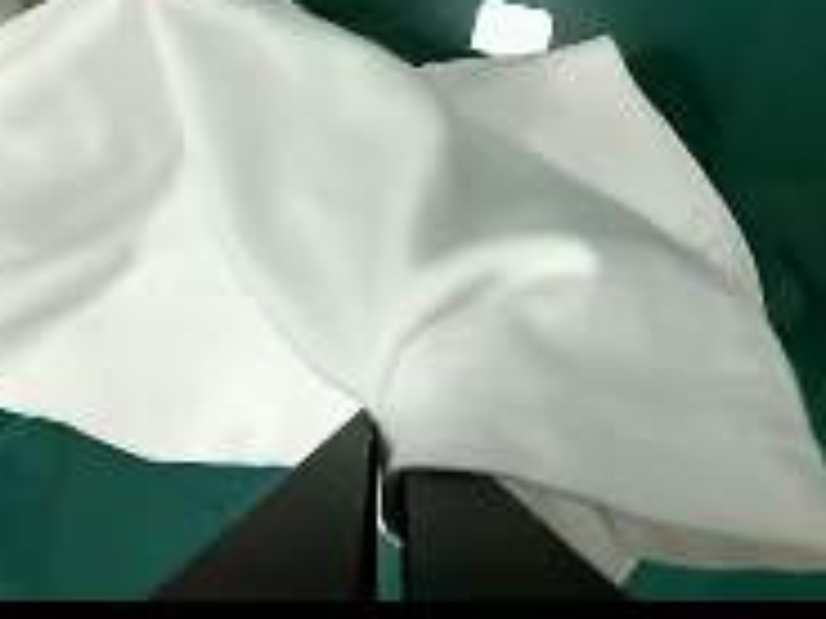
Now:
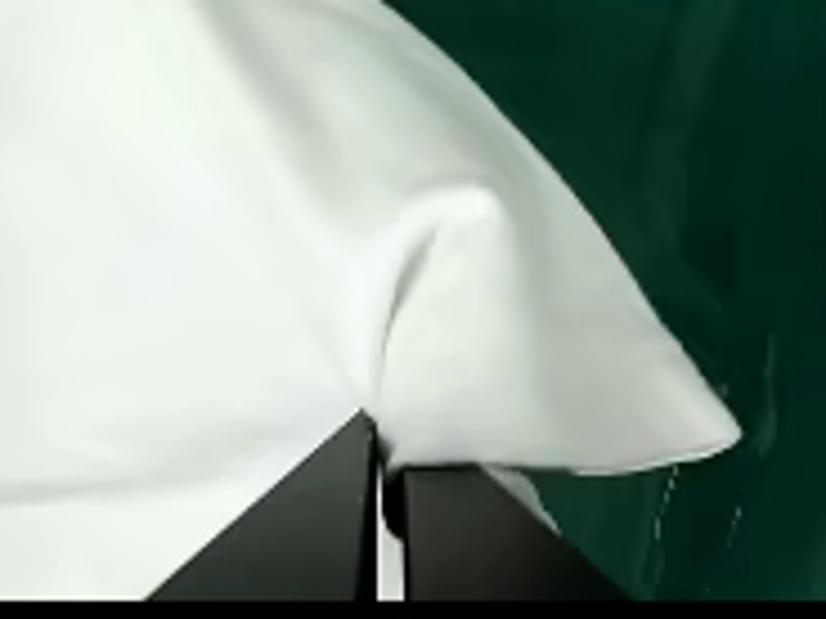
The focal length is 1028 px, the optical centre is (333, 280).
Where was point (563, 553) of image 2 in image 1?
on the gripper
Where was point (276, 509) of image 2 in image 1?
on the gripper
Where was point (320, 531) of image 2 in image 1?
on the gripper
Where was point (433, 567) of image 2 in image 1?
on the gripper
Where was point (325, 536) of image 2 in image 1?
on the gripper
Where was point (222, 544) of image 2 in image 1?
on the gripper
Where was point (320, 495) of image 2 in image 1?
on the gripper
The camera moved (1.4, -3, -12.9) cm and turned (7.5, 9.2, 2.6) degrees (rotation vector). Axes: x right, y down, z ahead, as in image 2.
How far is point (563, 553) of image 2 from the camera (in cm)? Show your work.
Match in image 1: it moves with the camera, so can't triangulate
Depth ≈ 11.3 cm
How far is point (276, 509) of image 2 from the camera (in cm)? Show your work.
Match in image 1: it moves with the camera, so can't triangulate
Depth ≈ 12.6 cm
